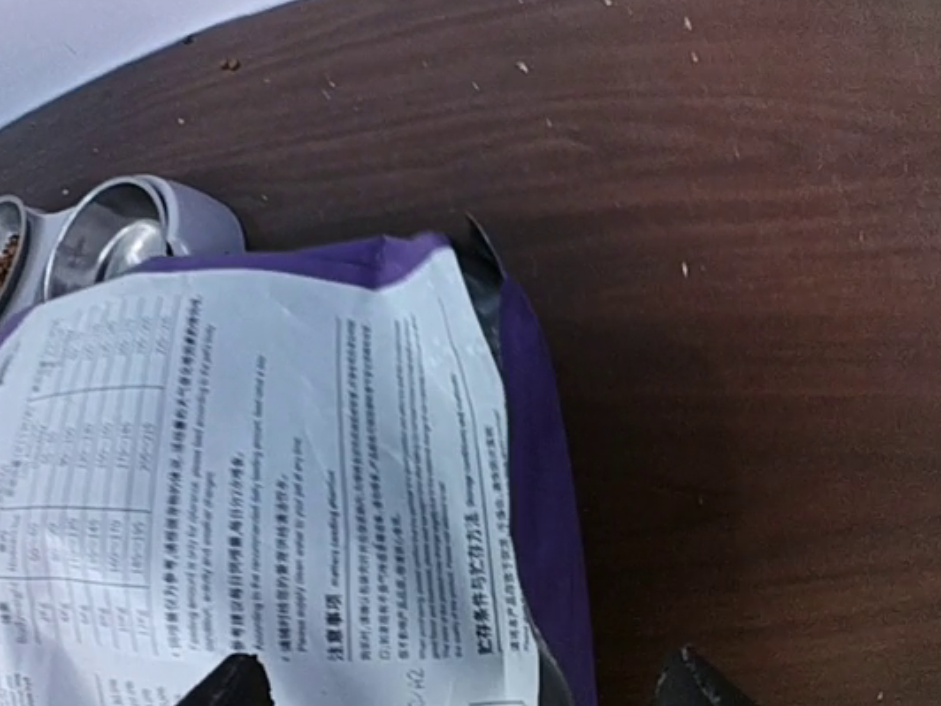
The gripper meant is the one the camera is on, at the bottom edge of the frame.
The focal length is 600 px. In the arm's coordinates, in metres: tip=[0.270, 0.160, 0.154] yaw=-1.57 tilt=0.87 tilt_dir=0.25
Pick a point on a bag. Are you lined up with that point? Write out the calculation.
Bag: at (248, 476)
Going straight down, the gripper lands at: (531, 660)
Error right in the picture ≈ -0.072 m
Error up in the picture ≈ 0.051 m
Picture right, in the arm's axes = (cos(yaw), sin(yaw)) = (cos(-1.57), sin(-1.57)) = (0.001, -1.000)
Picture up, in the arm's axes = (-sin(yaw), cos(yaw)) = (1.000, 0.001)
Move = error right * picture right + error up * picture up = -0.072 * (0.001, -1.000) + 0.051 * (1.000, 0.001) = (0.051, 0.072) m
Target = tip + move = (0.270, 0.160) + (0.051, 0.072) = (0.321, 0.232) m
Length of the move = sqrt(0.051^2 + 0.072^2) = 0.088 m
Lined up (within 0.02 m)? 0.088 >= 0.02, so no
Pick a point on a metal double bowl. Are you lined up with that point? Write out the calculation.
Metal double bowl: at (124, 237)
Going straight down, the gripper lands at: (531, 660)
Error right in the picture ≈ -0.260 m
Error up in the picture ≈ 0.238 m
Picture right, in the arm's axes = (cos(yaw), sin(yaw)) = (cos(-1.57), sin(-1.57)) = (0.001, -1.000)
Picture up, in the arm's axes = (-sin(yaw), cos(yaw)) = (1.000, 0.001)
Move = error right * picture right + error up * picture up = -0.260 * (0.001, -1.000) + 0.238 * (1.000, 0.001) = (0.238, 0.260) m
Target = tip + move = (0.270, 0.160) + (0.238, 0.260) = (0.508, 0.420) m
Length of the move = sqrt(0.238^2 + 0.260^2) = 0.352 m
Lined up (within 0.02 m)? 0.352 >= 0.02, so no
